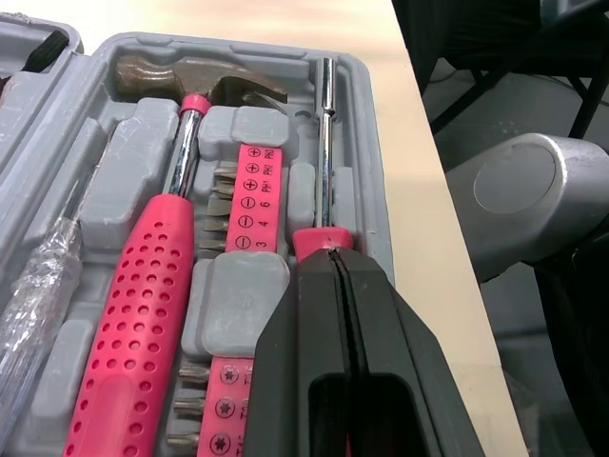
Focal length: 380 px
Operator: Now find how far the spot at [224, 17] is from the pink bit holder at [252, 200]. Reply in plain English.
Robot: A string stretched from the pink bit holder at [252, 200] to the spot at [224, 17] would measure 0.142 meters.
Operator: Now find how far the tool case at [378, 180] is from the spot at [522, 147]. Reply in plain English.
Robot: A string stretched from the spot at [522, 147] to the tool case at [378, 180] would measure 0.187 meters.
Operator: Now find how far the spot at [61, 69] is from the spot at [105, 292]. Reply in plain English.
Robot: A string stretched from the spot at [105, 292] to the spot at [61, 69] would measure 0.105 meters.
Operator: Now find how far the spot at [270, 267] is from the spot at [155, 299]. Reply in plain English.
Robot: A string stretched from the spot at [155, 299] to the spot at [270, 267] would measure 0.033 meters.
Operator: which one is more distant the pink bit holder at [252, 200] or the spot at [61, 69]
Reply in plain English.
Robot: Between the pink bit holder at [252, 200] and the spot at [61, 69], the more distant from the lens is the spot at [61, 69].
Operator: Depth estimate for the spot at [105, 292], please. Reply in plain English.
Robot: Relative to the camera, the spot at [105, 292] sits at a depth of 0.111 meters.
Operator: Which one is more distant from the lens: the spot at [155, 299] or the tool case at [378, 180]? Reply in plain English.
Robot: Between the spot at [155, 299] and the tool case at [378, 180], the greater distance from the camera belongs to the tool case at [378, 180].
